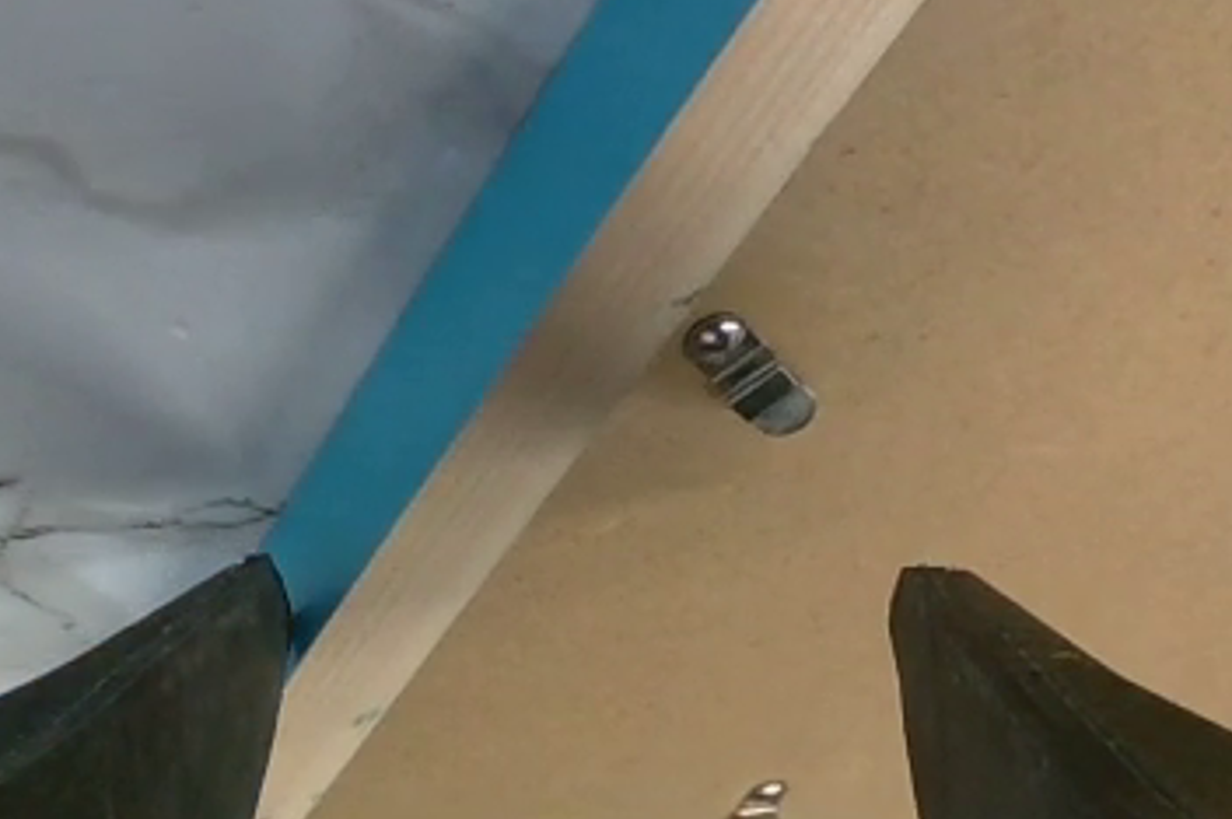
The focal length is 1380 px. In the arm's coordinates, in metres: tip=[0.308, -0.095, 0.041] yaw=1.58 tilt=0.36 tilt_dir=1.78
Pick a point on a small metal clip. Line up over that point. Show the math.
Small metal clip: pixel (764, 393)
Spot straight below the gripper: (543, 466)
Error right in the picture ≈ 0.025 m
Error up in the picture ≈ 0.010 m
Picture right, in the arm's axes = (cos(yaw), sin(yaw)) = (cos(1.58), sin(1.58)) = (-0.009, 1.000)
Picture up, in the arm's axes = (-sin(yaw), cos(yaw)) = (-1.000, -0.009)
Move = error right × picture right + error up × picture up = 0.025 × (-0.009, 1.000) + 0.010 × (-1.000, -0.009) = (-0.010, 0.025) m
Goal = tip + move = (0.308, -0.095) + (-0.010, 0.025) = (0.298, -0.070) m
Length of the move = √((-0.010)² + 0.025²) = 0.027 m
Lined up to begin with (within 0.02 m)? 0.027 ≥ 0.02, so no
